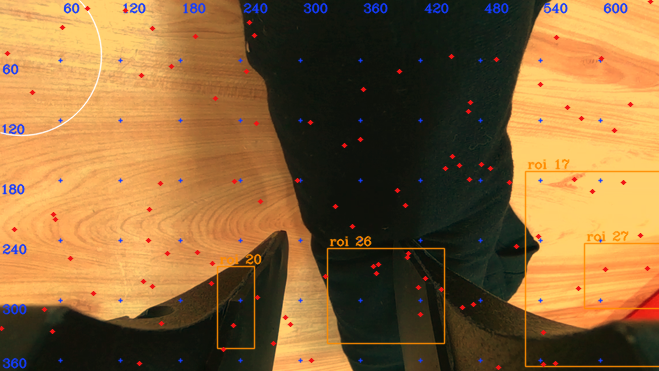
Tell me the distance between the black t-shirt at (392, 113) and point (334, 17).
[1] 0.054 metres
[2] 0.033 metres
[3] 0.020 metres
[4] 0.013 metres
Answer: 2
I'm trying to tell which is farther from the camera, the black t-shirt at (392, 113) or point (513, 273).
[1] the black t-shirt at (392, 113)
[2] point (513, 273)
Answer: 2
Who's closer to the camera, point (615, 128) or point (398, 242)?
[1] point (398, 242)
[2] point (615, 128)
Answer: 1
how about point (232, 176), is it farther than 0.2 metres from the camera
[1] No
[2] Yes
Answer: 1
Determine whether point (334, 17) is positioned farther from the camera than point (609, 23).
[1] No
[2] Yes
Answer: 1
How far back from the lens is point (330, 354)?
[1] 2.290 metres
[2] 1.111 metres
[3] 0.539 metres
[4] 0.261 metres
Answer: 4
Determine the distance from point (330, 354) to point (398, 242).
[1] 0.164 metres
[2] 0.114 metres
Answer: 1
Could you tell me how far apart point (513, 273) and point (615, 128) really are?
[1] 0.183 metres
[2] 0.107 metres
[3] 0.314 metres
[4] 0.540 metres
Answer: 2
